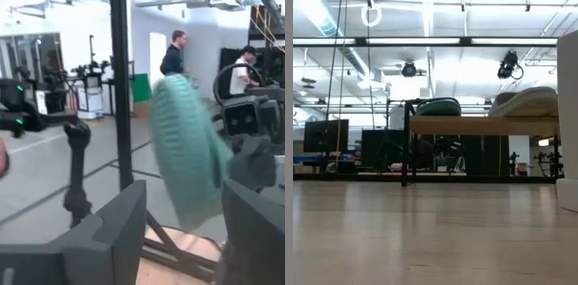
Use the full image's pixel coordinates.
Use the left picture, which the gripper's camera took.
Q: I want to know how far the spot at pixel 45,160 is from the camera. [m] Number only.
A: 4.1
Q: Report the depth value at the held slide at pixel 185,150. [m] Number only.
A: 0.2
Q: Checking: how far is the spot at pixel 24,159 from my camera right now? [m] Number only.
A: 4.2
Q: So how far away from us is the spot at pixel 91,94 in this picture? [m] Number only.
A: 5.0
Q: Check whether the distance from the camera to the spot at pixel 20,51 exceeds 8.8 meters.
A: no
